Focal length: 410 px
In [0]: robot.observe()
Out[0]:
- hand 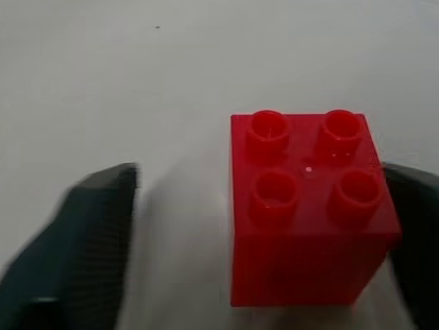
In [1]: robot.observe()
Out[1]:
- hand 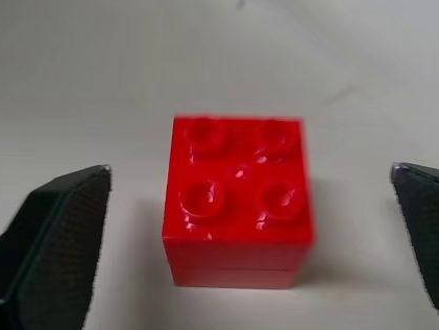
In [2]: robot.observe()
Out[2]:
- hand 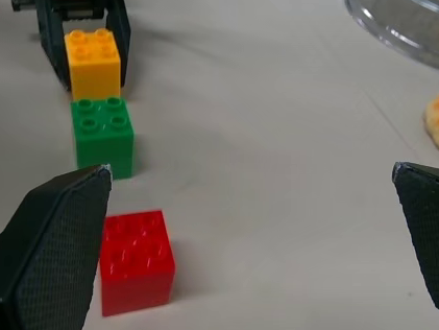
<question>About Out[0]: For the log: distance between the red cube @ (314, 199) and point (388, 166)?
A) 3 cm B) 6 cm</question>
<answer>A) 3 cm</answer>
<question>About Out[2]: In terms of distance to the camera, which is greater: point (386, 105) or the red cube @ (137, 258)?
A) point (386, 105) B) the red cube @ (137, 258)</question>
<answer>A) point (386, 105)</answer>
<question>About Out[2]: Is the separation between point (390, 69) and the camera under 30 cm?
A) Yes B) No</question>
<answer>B) No</answer>
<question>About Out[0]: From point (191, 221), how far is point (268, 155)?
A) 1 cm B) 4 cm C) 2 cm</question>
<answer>B) 4 cm</answer>
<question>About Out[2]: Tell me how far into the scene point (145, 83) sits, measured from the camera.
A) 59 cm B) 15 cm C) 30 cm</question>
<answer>C) 30 cm</answer>
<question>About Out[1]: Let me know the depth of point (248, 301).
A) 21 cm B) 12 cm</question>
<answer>B) 12 cm</answer>
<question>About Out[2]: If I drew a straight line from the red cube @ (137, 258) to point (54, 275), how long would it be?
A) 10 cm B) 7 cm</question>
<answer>A) 10 cm</answer>
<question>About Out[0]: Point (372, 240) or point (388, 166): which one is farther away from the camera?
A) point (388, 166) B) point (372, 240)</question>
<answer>A) point (388, 166)</answer>
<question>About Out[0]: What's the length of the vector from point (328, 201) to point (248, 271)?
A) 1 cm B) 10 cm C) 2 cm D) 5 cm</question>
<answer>C) 2 cm</answer>
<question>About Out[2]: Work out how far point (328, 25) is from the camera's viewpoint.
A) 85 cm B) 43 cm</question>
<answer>B) 43 cm</answer>
